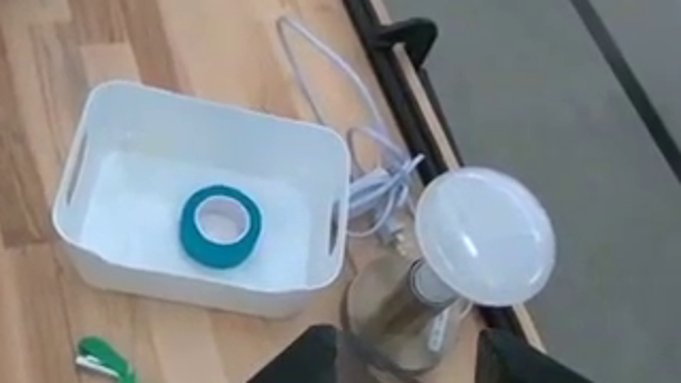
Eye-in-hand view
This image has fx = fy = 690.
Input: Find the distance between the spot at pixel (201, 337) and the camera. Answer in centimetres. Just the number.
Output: 51.6
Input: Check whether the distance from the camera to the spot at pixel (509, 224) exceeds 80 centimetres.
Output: Nope.
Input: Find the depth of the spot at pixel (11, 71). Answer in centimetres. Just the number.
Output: 58.9
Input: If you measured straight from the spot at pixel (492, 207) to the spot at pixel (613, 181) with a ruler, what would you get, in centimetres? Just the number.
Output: 174.0
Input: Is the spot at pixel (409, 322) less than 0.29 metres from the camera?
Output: Nope.
